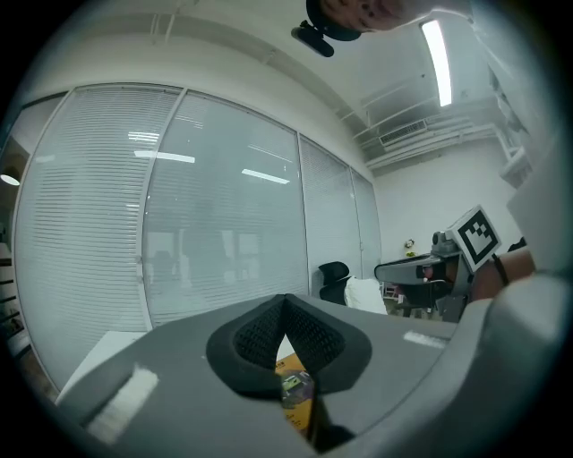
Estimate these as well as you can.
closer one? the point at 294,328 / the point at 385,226 the point at 294,328
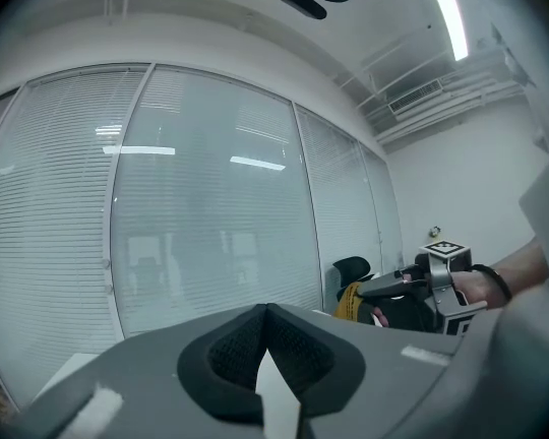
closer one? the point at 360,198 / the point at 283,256 the point at 283,256
